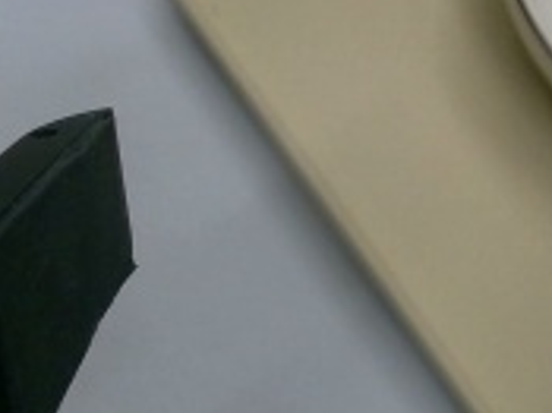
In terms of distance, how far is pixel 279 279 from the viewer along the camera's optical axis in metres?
0.20

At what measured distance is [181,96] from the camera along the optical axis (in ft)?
0.72

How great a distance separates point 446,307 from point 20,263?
14.4 cm

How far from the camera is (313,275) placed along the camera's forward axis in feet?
0.66

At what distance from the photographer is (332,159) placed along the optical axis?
0.21 m

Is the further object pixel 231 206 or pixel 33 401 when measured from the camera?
pixel 231 206

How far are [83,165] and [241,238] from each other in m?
0.11

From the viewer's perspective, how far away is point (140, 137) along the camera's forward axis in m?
0.21

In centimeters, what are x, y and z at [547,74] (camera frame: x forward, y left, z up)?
(21.5, -8.9, 4.3)

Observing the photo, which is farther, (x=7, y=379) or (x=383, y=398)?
(x=383, y=398)

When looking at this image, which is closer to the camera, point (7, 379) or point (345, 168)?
point (7, 379)

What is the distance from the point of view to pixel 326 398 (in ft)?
0.61

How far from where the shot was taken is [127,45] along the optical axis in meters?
0.23

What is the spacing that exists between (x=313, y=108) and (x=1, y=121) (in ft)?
0.31

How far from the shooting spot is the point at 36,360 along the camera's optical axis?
0.08 metres

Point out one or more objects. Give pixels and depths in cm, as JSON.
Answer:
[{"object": "shared beige rectangular tray", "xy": [408, 219], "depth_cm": 20.8}]

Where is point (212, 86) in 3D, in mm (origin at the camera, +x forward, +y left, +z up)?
(224, 20, 39)

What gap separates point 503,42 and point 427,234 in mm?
86
